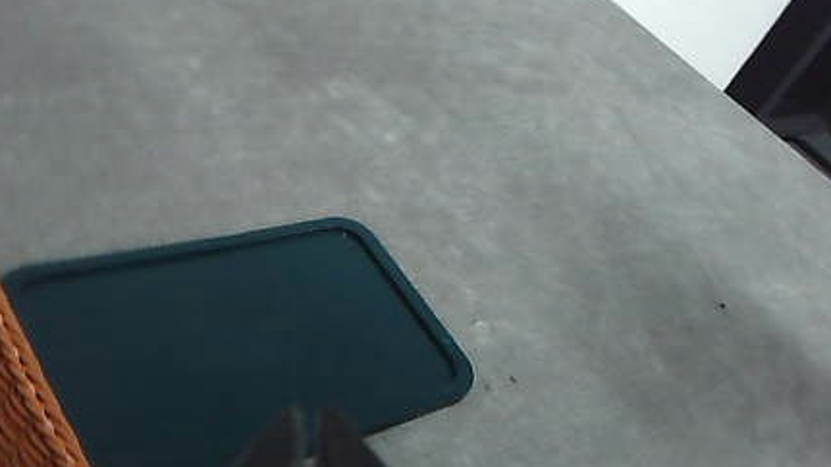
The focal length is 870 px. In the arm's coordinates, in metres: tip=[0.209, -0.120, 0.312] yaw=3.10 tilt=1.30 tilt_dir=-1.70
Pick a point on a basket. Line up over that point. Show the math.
Basket: at (10, 435)
Going straight down, the gripper lands: below the picture
Offset right in the picture ≈ -0.067 m
Offset up in the picture ≈ 0.168 m
Picture right, in the arm's axes = (cos(yaw), sin(yaw)) = (cos(3.10), sin(3.10)) = (-0.999, 0.042)
Picture up, in the arm's axes = (-sin(yaw), cos(yaw)) = (-0.042, -0.999)
Move = offset right × picture right + offset up × picture up = -0.067 × (-0.999, 0.042) + 0.168 × (-0.042, -0.999) = (0.060, -0.171) m
Goal = tip + move = (0.209, -0.120) + (0.060, -0.171) = (0.269, -0.291) m
Distance to move = √(0.060² + (-0.171)²) = 0.181 m
Lined up to begin with (within 0.02 m)? 0.181 ≥ 0.02, so no
